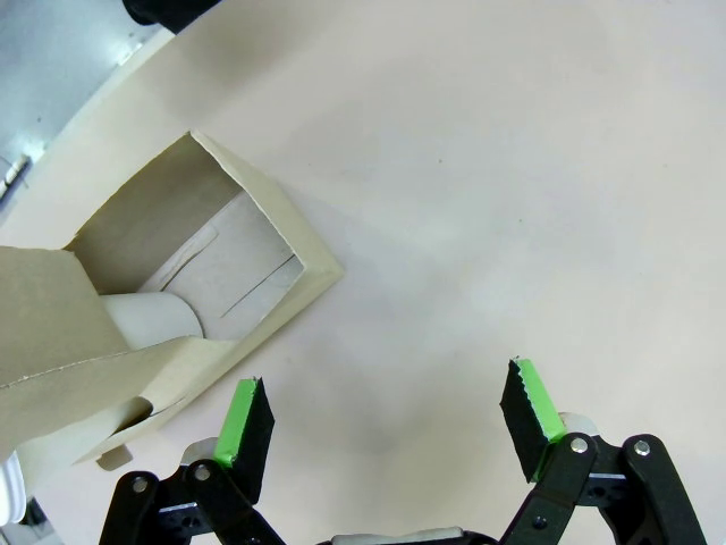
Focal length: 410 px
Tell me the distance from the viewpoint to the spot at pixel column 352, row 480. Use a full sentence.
The camera is separated from the spot at pixel column 352, row 480 by 0.235 metres.

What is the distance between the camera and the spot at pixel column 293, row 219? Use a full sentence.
In camera coordinates, the spot at pixel column 293, row 219 has a depth of 0.213 metres.

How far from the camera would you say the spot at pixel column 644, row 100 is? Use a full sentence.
Judging by eye, the spot at pixel column 644, row 100 is 0.219 metres from the camera.

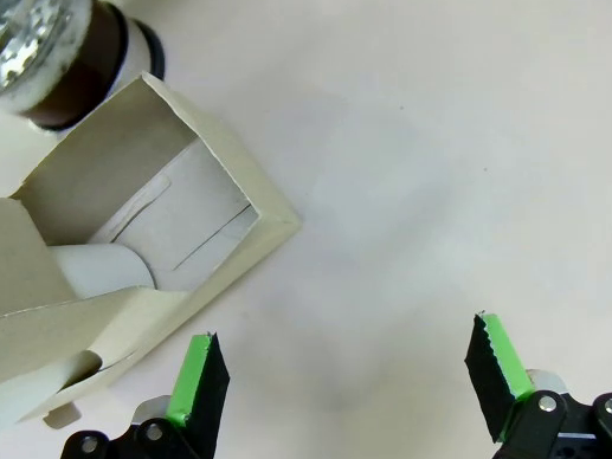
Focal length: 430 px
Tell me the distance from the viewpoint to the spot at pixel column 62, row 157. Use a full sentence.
The camera is separated from the spot at pixel column 62, row 157 by 0.179 metres.

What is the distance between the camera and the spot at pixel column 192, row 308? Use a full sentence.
In camera coordinates, the spot at pixel column 192, row 308 has a depth of 0.219 metres.

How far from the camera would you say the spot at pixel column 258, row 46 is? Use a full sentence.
Judging by eye, the spot at pixel column 258, row 46 is 0.255 metres from the camera.

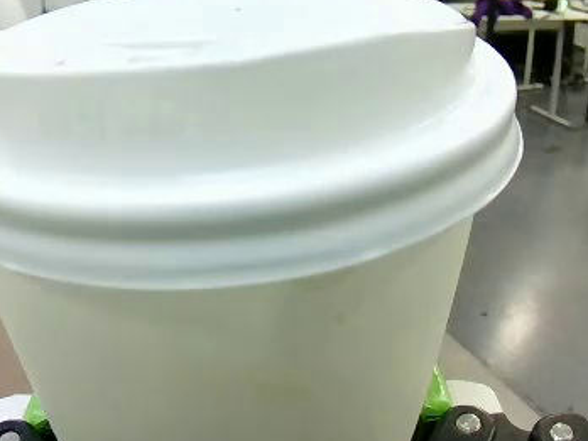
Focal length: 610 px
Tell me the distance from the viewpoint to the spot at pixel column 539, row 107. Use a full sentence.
The camera is separated from the spot at pixel column 539, row 107 by 4.698 metres.

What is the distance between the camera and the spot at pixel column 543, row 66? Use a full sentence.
In camera coordinates, the spot at pixel column 543, row 66 has a depth of 5.083 metres.

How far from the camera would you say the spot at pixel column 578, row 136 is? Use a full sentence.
Judging by eye, the spot at pixel column 578, row 136 is 4.248 metres from the camera.

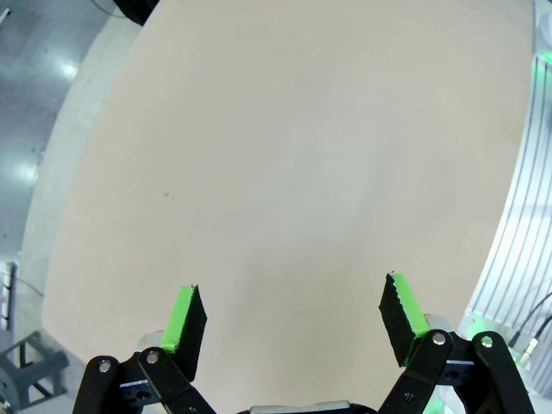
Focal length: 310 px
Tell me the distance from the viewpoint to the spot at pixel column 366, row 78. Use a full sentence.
The camera is separated from the spot at pixel column 366, row 78 by 0.375 metres.

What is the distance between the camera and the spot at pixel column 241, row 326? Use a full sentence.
In camera coordinates, the spot at pixel column 241, row 326 has a depth of 0.388 metres.

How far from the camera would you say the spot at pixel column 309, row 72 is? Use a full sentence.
Judging by eye, the spot at pixel column 309, row 72 is 0.385 metres from the camera.

